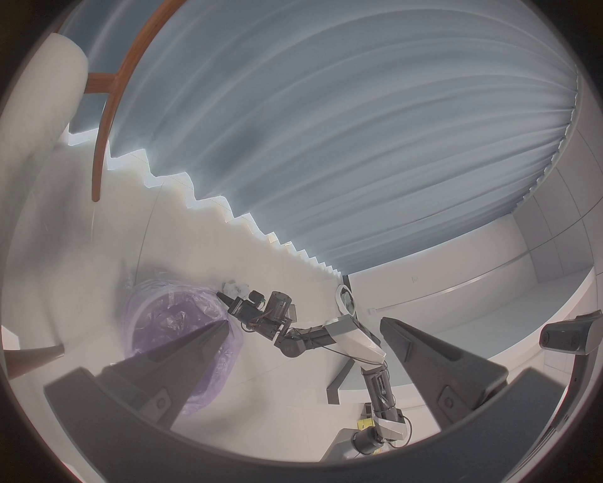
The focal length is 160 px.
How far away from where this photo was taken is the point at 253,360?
59.9 centimetres

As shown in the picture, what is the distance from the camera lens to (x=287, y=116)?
1.248 ft

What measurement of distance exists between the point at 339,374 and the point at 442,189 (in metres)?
1.648

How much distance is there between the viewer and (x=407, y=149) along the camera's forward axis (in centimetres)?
51.8

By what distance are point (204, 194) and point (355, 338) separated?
70.4 cm

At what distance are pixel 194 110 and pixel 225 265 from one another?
59.7cm

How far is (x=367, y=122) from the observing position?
457mm

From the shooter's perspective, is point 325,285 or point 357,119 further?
point 325,285

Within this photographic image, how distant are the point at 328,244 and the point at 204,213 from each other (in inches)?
33.89

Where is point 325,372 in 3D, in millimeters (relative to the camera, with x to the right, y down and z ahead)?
(188, 1009, 1047)

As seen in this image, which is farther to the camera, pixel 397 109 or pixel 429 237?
pixel 429 237

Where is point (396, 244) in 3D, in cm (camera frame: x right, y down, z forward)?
(91.8, 2.7, 144.6)

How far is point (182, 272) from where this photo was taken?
0.502 meters

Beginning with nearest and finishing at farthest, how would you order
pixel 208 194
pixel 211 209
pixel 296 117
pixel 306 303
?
pixel 296 117 < pixel 208 194 < pixel 211 209 < pixel 306 303

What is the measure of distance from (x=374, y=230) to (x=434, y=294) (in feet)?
4.502

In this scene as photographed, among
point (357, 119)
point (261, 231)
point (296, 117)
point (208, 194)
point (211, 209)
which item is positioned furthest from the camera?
point (261, 231)

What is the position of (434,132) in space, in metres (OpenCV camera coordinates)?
(0.482, -0.397, 0.416)

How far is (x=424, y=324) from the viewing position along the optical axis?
1547 mm

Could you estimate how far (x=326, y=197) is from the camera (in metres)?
0.733

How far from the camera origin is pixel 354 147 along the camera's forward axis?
51.3 cm

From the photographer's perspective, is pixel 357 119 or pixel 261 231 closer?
pixel 357 119

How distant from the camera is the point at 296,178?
1.996 ft

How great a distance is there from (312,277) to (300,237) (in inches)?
19.43
